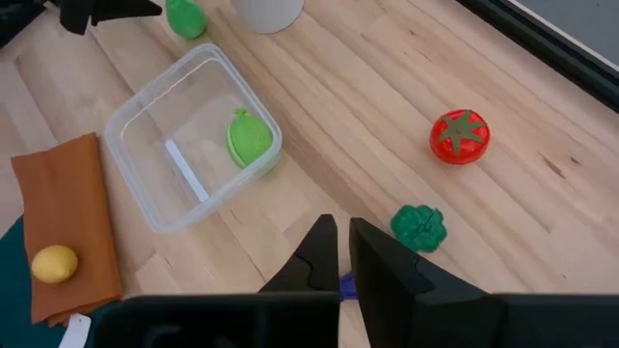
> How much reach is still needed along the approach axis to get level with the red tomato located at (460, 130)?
20.0 centimeters
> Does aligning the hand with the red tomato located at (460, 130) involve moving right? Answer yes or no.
yes
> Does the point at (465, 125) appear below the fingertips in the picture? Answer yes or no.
no
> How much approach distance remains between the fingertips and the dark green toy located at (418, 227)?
15.2 centimeters
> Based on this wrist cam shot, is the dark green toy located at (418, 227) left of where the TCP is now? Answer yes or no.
no
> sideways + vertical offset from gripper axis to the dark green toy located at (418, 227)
right: 8.8 centimeters, then down: 8.5 centimeters
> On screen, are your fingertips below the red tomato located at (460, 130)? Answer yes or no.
yes
